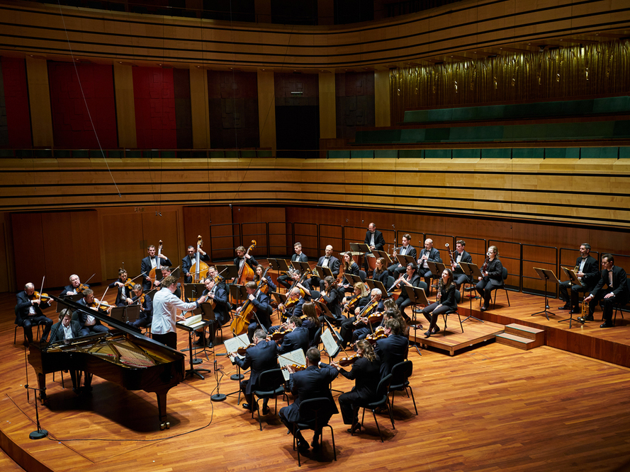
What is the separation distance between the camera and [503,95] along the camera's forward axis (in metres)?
14.7

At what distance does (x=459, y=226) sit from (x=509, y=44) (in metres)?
4.57

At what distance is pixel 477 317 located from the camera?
415 inches

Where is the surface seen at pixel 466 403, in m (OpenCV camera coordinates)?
(2.02, 2.23, 7.27)

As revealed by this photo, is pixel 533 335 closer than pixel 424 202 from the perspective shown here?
Yes

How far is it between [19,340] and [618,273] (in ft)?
35.6

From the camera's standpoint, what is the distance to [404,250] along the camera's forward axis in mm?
11666

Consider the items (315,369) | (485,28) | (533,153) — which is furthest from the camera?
(485,28)

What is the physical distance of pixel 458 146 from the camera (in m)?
13.4

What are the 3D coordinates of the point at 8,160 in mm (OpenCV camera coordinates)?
(-7444, -1823, 13298)

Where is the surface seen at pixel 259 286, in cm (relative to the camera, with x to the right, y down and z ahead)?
(-95, 88, 942)

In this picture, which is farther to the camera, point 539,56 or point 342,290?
point 539,56

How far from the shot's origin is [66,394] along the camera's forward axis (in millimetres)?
8028

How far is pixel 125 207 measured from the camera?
15.9 m

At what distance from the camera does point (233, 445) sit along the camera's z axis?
6.43 m

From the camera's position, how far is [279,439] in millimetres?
6544

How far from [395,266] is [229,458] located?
611cm

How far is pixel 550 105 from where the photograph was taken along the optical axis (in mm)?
12514

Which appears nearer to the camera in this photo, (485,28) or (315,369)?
(315,369)

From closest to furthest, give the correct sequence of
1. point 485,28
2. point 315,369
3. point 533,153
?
point 315,369, point 533,153, point 485,28

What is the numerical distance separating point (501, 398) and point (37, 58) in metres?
14.2

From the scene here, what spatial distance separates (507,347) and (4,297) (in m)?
12.1

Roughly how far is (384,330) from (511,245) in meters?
6.34
